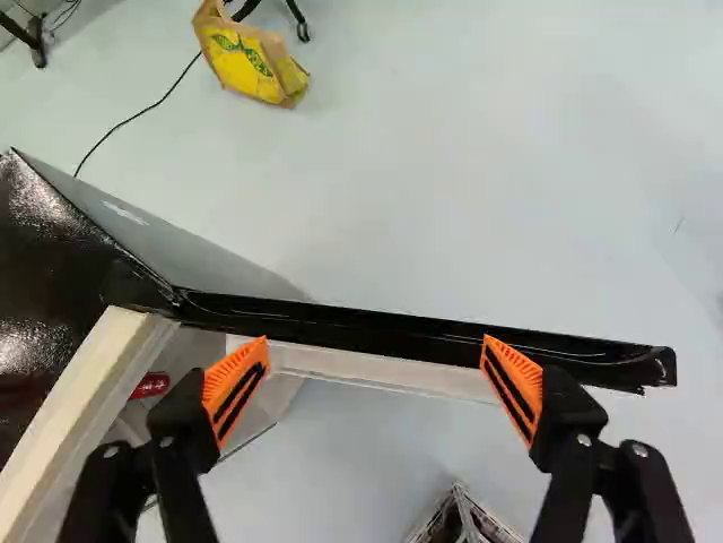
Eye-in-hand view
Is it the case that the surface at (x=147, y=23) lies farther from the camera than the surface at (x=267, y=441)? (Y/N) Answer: Y
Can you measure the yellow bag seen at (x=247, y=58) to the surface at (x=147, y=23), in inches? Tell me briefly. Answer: Best guess: 43.8 in.
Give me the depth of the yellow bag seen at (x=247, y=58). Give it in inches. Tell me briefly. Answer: About 45.8 in.
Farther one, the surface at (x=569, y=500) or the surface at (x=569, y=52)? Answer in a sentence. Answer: The surface at (x=569, y=52), it's more distant.
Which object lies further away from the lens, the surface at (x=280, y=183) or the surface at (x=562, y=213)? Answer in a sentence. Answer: I think the surface at (x=280, y=183).
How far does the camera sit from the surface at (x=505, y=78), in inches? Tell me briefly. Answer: 47.0 in or so.
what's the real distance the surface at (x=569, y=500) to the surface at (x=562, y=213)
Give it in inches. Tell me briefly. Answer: Roughly 48.2 in in a straight line.
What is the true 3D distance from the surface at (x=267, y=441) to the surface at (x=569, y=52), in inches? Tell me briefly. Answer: Roughly 82.5 in.
